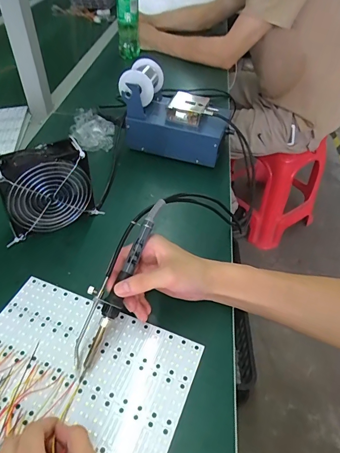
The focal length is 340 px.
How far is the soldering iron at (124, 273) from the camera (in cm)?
38.3
